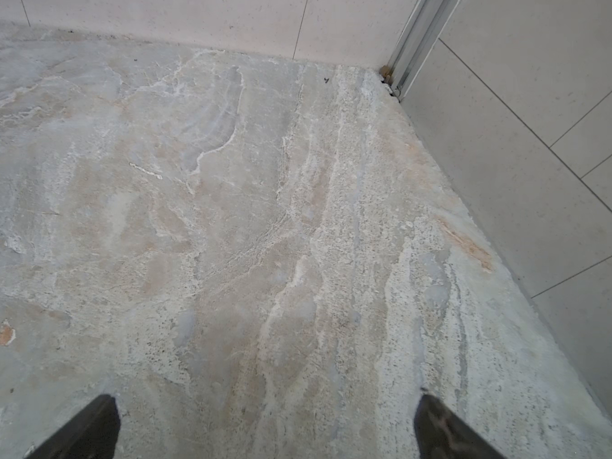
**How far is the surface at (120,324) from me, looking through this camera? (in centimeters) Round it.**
15cm

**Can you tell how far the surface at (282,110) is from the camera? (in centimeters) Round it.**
32cm

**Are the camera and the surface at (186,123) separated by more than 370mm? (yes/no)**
no

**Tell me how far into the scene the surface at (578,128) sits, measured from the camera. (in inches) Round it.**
12in

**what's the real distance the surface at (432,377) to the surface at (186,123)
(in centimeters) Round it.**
26cm

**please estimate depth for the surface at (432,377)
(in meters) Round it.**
0.20m

